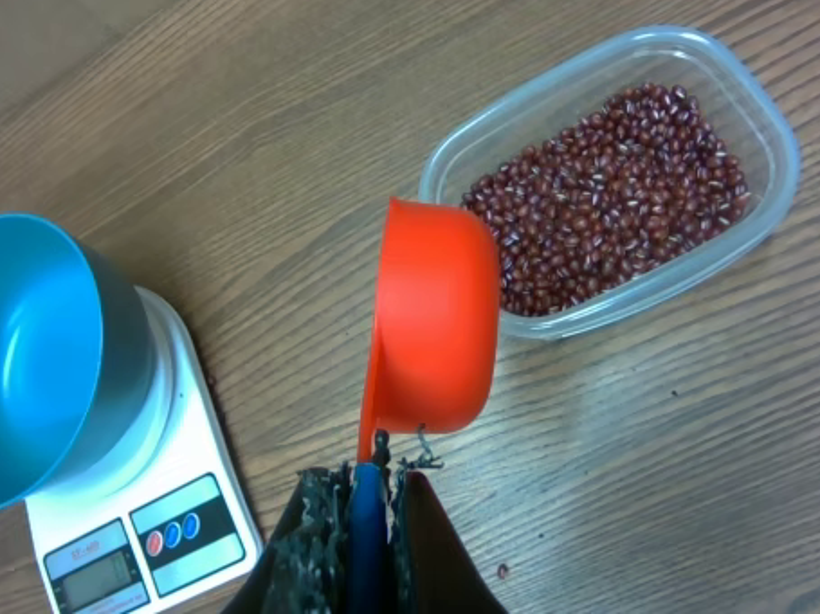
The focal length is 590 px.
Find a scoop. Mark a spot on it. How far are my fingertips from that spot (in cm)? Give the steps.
Where the fingertips would meet: at (383, 501), depth ≈ 9.5 cm
Scoop: at (435, 305), depth ≈ 12.7 cm
Ahead = object depth - fingertip depth = 12.7 - 9.5 = 3.2 cm
Right of the fingertips ≈ 1.1 cm
Down from the fingertips ≈ -3.1 cm
Distance = √(ahead² + right² + down²) = √(3.2² + 1.1² + (-3.1)²) = 4.6 cm
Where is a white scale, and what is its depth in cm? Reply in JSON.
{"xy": [143, 526], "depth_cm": 36.5}
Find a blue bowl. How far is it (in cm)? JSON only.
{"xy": [18, 355], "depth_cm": 39.6}
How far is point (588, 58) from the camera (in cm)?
28.1
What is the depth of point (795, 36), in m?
0.321
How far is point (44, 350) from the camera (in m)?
0.394
